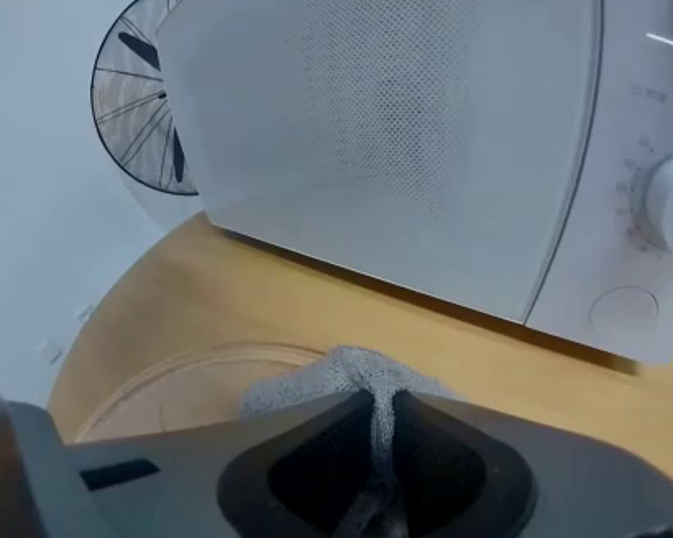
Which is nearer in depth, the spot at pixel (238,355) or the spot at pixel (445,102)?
the spot at pixel (445,102)
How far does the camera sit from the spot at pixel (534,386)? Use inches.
approx. 4.1 inches
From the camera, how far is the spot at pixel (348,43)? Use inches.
approx. 3.7 inches
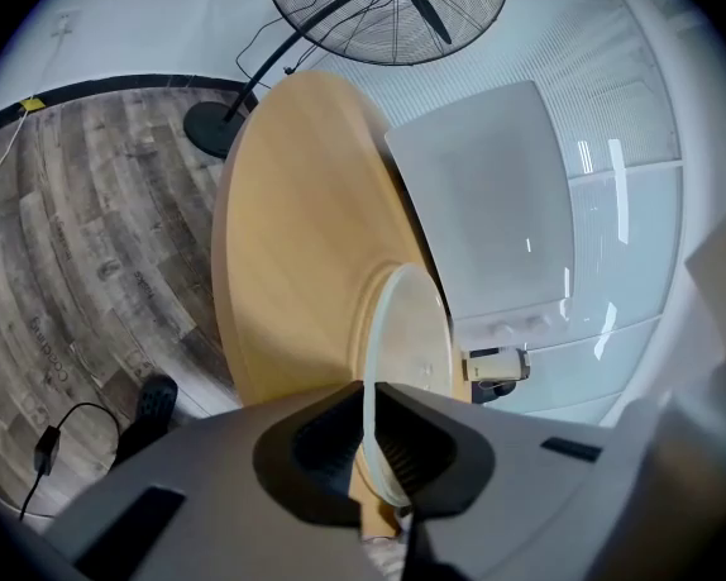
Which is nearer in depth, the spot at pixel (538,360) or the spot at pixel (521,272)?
the spot at pixel (521,272)
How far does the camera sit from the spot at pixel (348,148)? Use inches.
approx. 6.9 inches
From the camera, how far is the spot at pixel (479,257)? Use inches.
approx. 11.2 inches
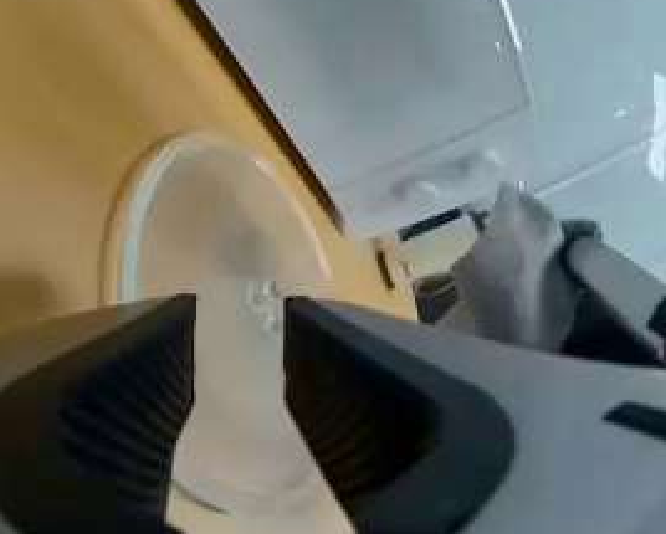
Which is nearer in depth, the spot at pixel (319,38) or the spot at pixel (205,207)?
the spot at pixel (205,207)
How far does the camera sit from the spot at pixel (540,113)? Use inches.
approx. 46.4 inches
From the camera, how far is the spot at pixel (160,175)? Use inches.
approx. 7.2 inches
